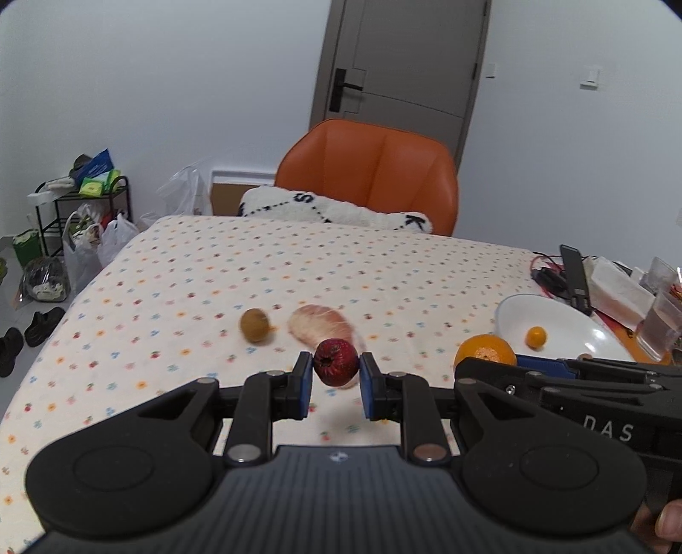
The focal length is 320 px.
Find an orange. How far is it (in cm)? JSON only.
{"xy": [486, 347], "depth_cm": 16.5}
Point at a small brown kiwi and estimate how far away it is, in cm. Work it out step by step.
Location: (254, 324)
Opposite edges: (247, 310), (262, 340)
Span in the image = √((262 − 247)² + (340 − 310)²) = 34 px
True span ≈ 2.7 cm
Distance = focal length × true span / span in the image = 320 × 2.7 / 34 = 25.4 cm
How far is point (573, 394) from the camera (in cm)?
9.0
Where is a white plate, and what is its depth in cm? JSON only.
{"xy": [574, 335], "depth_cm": 30.2}
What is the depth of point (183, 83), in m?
1.237
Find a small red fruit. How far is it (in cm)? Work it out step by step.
Location: (335, 362)
Opposite edges: (335, 338), (335, 386)
Span in the image = 386 − 338 = 48 px
True span ≈ 2.4 cm
Distance = focal length × true span / span in the image = 320 × 2.4 / 48 = 16.0 cm
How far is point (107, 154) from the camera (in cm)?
129.0
